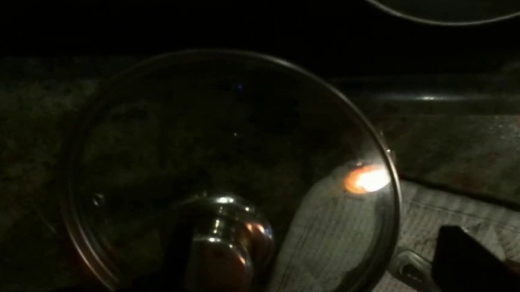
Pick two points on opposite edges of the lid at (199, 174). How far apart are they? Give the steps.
True span: about 18.2 cm
Edges: (67, 140), (398, 227)
Span in pixels = sqrt((398 - 67)^2 + (227 - 140)^2) = 342 px
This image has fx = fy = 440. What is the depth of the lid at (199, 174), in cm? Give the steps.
Distance from the camera = focal length * true span / span in pixels = 440 * 18.2 / 342 = 23.4 cm
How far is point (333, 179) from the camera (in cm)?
23.4
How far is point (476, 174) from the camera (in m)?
0.232
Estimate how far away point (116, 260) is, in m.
0.284
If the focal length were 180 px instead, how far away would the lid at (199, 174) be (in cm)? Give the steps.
Distance from the camera = focal length * true span / span in pixels = 180 * 18.2 / 342 = 9.6 cm
